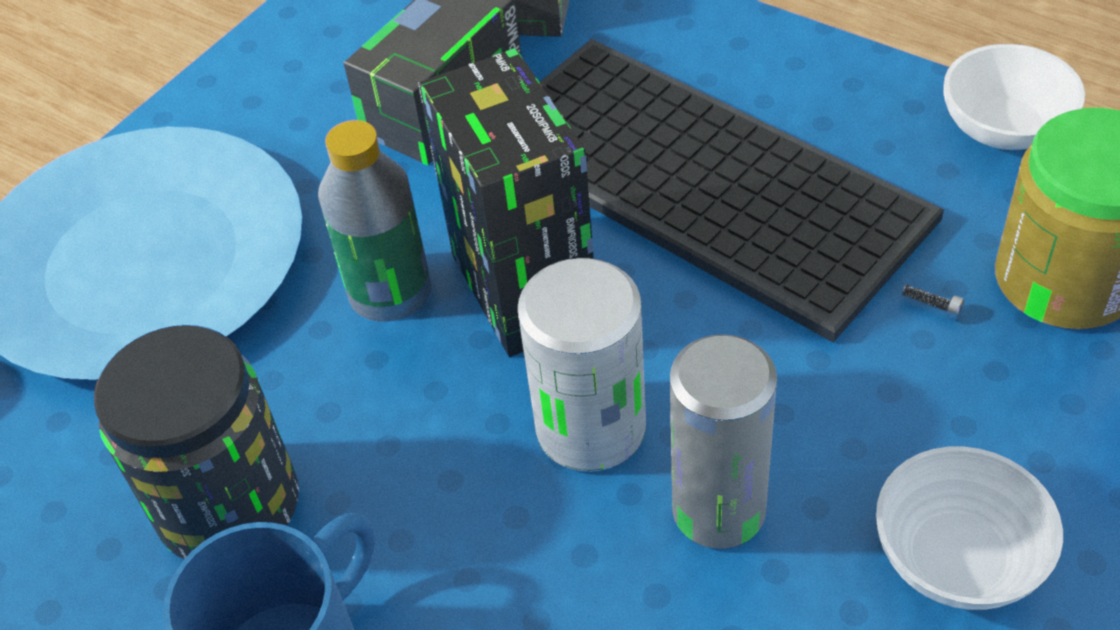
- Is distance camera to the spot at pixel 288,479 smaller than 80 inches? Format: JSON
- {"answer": true}
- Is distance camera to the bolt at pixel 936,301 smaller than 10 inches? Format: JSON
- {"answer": false}
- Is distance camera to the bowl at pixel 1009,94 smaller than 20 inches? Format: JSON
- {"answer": false}
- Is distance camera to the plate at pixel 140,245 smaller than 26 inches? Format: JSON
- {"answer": false}
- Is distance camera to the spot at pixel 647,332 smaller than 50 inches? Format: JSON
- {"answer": true}
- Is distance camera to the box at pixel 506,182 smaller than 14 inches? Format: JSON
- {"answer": false}
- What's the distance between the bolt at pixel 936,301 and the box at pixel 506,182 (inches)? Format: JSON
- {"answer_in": 11.5}
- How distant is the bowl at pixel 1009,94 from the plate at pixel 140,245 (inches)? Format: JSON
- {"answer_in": 24.4}
